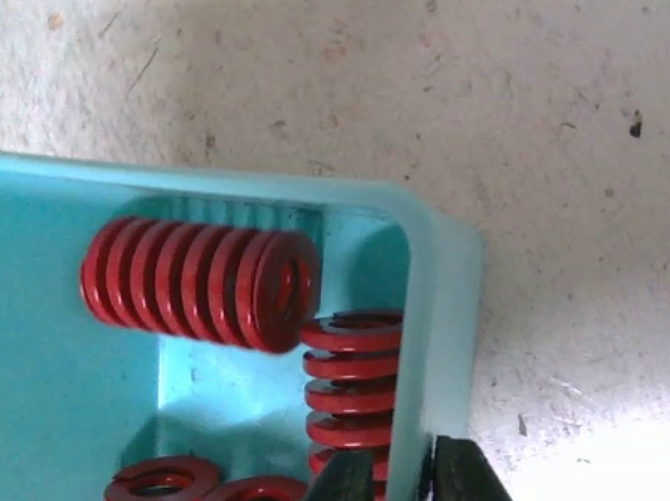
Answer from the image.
Before I go further, how long is the large red spring near (211, 282), in cm? 5.6 cm
How far away does the large red spring near (211, 282) sit from the point where this was shot, in cm? 12.3 cm
How far away does the teal bin sit from the point where this was shot, in cm? 14.2 cm
Grasp planning: width of the large red spring near (211, 282), in cm? 2.6 cm
